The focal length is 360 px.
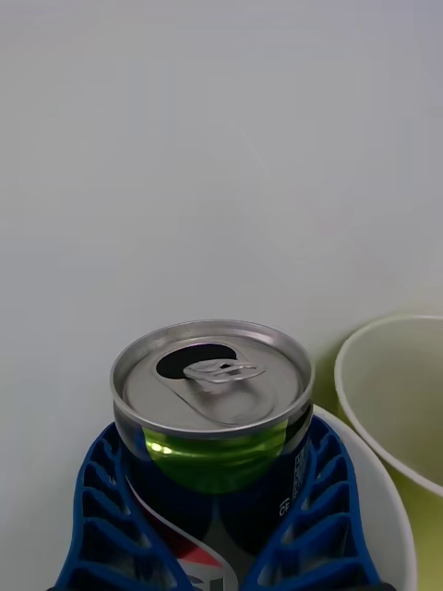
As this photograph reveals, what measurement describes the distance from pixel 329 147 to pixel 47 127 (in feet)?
0.639

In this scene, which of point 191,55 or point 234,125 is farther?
point 234,125

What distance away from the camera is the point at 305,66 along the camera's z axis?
0.808 feet

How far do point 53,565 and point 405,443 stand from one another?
386 mm

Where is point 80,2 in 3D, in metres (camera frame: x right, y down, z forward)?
(-0.074, -0.156, 0.190)

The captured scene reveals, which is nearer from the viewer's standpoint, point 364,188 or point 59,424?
point 59,424

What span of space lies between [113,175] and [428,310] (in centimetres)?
36.3

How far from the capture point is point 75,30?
192 millimetres

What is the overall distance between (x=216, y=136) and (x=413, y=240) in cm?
22.6

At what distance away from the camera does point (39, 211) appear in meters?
0.210

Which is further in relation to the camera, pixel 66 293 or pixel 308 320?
pixel 308 320

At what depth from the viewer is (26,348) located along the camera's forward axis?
0.754 feet

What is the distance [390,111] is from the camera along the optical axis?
0.284 m

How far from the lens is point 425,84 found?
0.287 m

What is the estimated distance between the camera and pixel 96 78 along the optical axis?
20.2 centimetres

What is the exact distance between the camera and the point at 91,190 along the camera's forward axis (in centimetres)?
21.7

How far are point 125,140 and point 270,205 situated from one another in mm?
111

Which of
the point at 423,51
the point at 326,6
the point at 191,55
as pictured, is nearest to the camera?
the point at 191,55

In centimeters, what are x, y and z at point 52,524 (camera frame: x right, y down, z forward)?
(-14.8, 20.1, 31.7)

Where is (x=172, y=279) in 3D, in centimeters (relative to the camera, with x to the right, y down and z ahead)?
(-3.4, -1.3, 25.5)

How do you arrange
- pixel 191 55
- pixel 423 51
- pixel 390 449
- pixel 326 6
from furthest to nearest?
1. pixel 390 449
2. pixel 423 51
3. pixel 326 6
4. pixel 191 55

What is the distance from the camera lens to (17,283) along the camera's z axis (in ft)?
0.706

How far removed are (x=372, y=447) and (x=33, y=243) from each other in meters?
0.271
